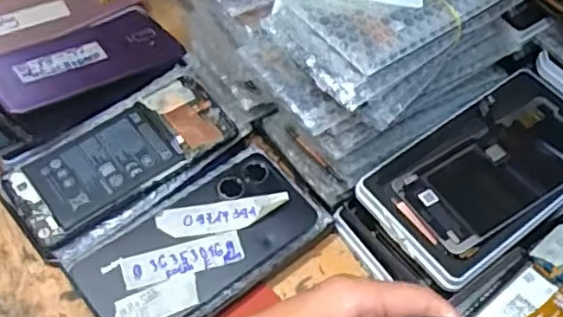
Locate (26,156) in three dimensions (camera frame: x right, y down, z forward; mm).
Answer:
(-186, -1, 467)

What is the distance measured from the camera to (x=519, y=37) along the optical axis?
1.530 feet

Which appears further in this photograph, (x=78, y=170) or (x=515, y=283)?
(x=78, y=170)

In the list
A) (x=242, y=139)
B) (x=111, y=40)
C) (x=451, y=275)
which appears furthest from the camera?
(x=111, y=40)

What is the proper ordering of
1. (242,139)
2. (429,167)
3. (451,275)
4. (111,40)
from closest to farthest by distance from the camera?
(451,275)
(429,167)
(242,139)
(111,40)

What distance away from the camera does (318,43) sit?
0.397m

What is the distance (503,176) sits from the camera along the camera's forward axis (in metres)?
0.643

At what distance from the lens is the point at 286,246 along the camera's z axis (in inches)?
17.23

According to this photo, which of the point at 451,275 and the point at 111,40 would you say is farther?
the point at 111,40

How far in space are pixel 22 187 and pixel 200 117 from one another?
135mm

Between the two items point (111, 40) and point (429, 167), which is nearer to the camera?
point (429, 167)

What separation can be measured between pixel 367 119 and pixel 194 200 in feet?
0.454

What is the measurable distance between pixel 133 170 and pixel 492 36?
279 millimetres

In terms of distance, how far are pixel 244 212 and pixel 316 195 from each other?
6.6cm

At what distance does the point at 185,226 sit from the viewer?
43.3cm

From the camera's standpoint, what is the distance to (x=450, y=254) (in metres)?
0.400

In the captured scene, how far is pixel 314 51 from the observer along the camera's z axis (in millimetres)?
395

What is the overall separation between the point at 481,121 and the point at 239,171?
0.182m

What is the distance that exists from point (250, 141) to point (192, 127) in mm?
48

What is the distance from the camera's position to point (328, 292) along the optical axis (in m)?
0.313

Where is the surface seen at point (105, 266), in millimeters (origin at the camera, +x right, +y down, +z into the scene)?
(-115, 71, 414)

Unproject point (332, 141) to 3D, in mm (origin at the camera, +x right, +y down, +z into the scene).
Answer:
(35, -11, 415)

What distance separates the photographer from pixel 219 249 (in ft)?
1.397
